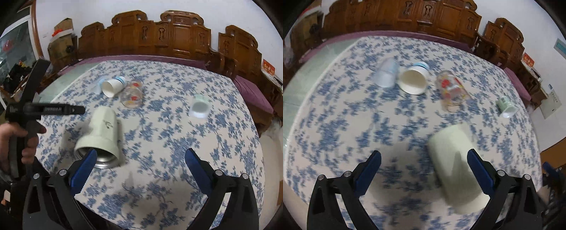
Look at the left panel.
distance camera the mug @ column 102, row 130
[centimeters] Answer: 20.9
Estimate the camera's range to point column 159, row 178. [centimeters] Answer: 20.0
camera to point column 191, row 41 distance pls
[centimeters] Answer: 92.5
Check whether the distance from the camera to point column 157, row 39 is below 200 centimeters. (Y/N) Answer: Y.
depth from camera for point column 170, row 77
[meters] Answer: 0.494
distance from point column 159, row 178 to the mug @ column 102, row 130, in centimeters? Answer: 15.3
